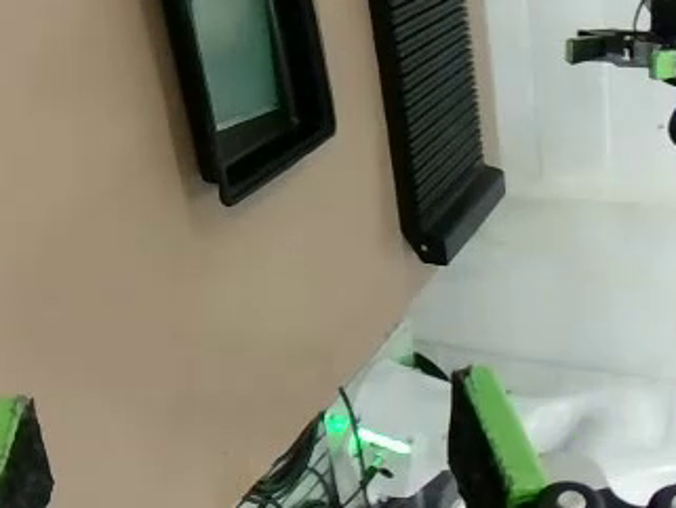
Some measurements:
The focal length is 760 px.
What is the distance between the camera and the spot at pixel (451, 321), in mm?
2272 millimeters
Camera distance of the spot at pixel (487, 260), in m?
2.109 meters
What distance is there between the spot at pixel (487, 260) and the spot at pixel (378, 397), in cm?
119.4 centimeters
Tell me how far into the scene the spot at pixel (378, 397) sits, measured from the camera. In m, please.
0.984 meters
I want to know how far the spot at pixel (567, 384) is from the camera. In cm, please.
214.8 centimeters
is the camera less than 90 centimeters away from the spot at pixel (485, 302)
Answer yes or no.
no
